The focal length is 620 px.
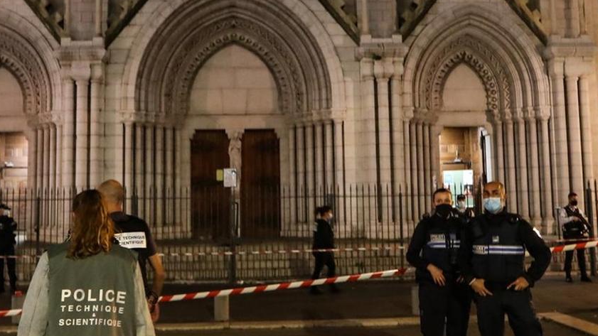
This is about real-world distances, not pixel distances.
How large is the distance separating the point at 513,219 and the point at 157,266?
10.3 ft

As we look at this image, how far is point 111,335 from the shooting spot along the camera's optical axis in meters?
2.87

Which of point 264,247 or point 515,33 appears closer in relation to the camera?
point 264,247

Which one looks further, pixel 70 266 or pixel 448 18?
pixel 448 18

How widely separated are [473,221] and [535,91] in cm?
1354

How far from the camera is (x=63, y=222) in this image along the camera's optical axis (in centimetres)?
1584

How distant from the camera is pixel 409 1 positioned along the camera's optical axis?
18462 millimetres

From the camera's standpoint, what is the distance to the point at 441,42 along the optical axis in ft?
58.3

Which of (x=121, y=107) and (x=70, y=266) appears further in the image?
(x=121, y=107)

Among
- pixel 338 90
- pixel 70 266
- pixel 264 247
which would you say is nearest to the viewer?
pixel 70 266

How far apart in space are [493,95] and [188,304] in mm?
11631

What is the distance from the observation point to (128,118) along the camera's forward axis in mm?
16808

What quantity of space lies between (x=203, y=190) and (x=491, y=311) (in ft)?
46.2

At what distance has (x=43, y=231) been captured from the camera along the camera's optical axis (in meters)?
16.7

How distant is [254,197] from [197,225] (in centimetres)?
189

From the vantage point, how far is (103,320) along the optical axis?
2.87 meters

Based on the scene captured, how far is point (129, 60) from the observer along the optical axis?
668 inches

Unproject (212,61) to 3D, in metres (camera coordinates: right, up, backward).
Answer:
(-2.55, 3.13, -18.49)

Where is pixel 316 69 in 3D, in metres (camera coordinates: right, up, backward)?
(0.51, 2.74, -17.51)

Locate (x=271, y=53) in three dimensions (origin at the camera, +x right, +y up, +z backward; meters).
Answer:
(-0.78, 3.32, -18.26)

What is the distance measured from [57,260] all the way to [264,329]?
6.09 metres

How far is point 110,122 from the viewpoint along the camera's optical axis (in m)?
16.9

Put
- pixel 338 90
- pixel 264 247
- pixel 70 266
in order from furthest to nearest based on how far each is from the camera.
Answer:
pixel 338 90 → pixel 264 247 → pixel 70 266
